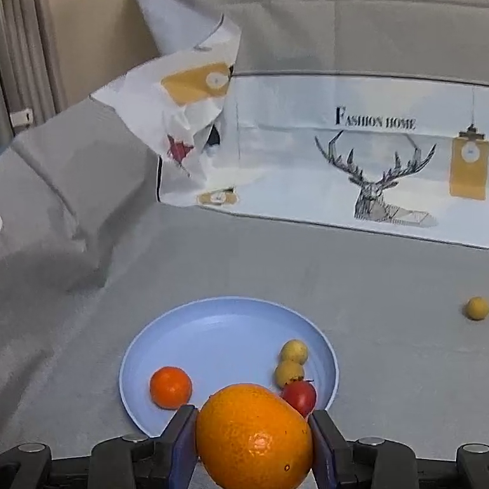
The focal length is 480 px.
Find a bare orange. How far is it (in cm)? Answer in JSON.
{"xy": [253, 441], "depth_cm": 11.4}
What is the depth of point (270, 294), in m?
0.54
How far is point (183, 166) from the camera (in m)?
0.71
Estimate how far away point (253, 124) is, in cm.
74.4
